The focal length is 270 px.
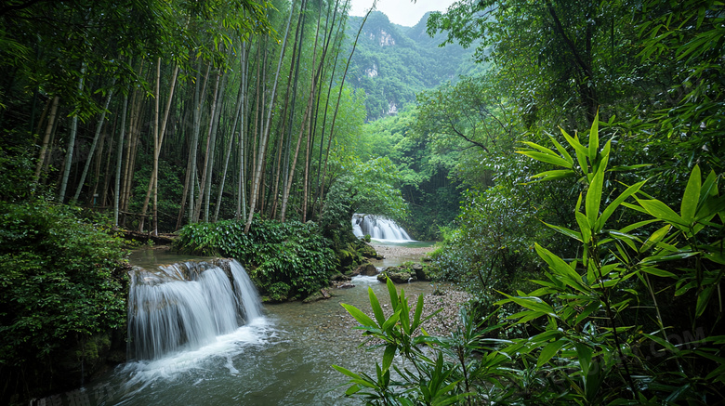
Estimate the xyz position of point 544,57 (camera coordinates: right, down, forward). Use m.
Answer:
(1.82, -1.46, 2.70)

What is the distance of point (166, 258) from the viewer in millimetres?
4812

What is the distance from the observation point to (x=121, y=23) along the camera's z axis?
2.39 meters

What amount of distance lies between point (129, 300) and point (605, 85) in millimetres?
5888

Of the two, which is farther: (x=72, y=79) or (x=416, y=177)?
(x=416, y=177)

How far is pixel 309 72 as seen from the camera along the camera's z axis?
353 inches

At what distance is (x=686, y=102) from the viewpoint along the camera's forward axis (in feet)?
3.82

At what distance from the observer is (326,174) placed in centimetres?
970

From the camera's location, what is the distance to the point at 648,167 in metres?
1.62

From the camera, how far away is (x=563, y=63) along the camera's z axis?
269cm

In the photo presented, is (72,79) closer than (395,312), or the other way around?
(395,312)

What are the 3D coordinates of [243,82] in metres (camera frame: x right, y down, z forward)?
(-2.63, -2.69, 6.00)

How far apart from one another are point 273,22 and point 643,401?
8627 mm

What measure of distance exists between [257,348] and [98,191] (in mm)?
6587

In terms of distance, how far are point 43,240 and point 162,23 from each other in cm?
244

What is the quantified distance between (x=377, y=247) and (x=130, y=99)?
10.9 metres

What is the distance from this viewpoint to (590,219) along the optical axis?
66 cm

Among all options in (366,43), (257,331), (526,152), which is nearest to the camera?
(526,152)

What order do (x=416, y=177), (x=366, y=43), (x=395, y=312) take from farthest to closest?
(x=366, y=43)
(x=416, y=177)
(x=395, y=312)

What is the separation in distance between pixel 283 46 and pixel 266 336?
6.07 m

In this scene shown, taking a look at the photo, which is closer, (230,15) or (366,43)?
(230,15)

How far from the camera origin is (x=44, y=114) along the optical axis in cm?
486

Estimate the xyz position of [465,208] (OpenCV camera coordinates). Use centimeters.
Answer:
(146, 8, 385)
